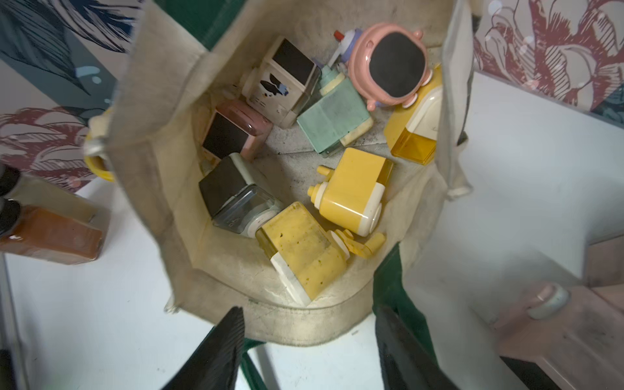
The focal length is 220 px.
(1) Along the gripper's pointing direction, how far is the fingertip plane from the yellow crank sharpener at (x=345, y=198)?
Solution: 153 mm
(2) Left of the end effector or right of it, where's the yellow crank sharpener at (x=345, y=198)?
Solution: right
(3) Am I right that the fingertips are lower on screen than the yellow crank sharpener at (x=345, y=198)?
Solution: yes
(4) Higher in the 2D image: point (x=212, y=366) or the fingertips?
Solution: the fingertips
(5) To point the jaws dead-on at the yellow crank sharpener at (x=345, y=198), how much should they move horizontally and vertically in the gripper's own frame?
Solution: 38 mm right, 26 mm down
